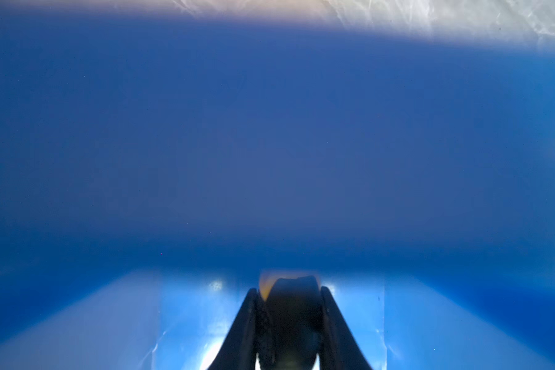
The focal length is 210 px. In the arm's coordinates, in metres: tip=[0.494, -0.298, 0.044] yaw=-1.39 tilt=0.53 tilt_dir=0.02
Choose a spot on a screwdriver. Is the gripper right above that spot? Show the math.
Screwdriver: pixel (293, 307)
Going straight down, the gripper lands at: (289, 301)
Offset right in the image ≈ 0.000 m
Offset up in the image ≈ 0.006 m (measured parallel to the ground, though from here the point appears below the landing spot)
Image right, in the arm's axes = (cos(yaw), sin(yaw)) = (cos(-1.39), sin(-1.39)) = (0.180, -0.984)
Image up, in the arm's axes = (-sin(yaw), cos(yaw)) = (0.984, 0.180)
Move = offset right × image right + offset up × image up = 0.000 × (0.180, -0.984) + 0.006 × (0.984, 0.180) = (0.006, 0.001) m
New position = tip + move = (0.494, -0.298) + (0.006, 0.001) = (0.500, -0.297) m
Distance to move = √(0.006² + 0.001²) = 0.006 m
Lined up (within 0.02 m)? 0.006 < 0.02, so yes
